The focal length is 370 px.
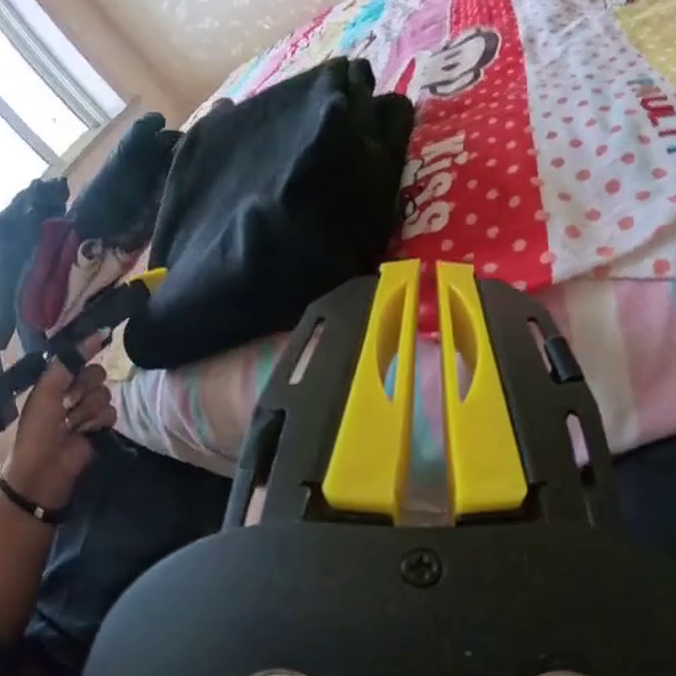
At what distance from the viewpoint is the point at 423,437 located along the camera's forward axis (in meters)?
0.196

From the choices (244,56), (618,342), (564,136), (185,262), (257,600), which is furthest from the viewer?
(244,56)

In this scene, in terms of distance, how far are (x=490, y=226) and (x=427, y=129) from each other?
0.159m

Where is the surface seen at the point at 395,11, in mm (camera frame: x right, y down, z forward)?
(100, -777, 672)

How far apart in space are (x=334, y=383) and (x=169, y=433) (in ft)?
1.108

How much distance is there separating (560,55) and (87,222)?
79.4 cm

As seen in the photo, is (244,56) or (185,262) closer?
(185,262)

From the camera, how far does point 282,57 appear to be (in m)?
1.018

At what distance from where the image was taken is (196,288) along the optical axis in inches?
10.27

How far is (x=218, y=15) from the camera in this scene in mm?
1310

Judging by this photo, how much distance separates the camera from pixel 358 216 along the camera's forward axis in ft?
0.738

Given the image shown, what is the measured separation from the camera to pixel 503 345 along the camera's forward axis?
83mm

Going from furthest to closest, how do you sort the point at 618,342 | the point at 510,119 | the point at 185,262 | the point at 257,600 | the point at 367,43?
the point at 367,43, the point at 185,262, the point at 510,119, the point at 618,342, the point at 257,600

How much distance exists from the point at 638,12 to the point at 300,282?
44.3 centimetres

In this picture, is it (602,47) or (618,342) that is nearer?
(618,342)

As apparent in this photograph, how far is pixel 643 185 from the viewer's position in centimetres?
13.6

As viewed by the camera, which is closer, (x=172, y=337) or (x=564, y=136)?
(x=564, y=136)

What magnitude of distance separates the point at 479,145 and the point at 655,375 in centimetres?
19.3

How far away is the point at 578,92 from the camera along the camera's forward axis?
196 millimetres

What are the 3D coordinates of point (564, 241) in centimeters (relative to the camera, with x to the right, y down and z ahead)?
(10.9, -4.5, 15.4)

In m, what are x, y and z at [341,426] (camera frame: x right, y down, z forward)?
(0.000, 0.018, 0.076)

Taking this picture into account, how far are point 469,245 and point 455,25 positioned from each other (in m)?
0.481

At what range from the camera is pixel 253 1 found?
1.232 metres
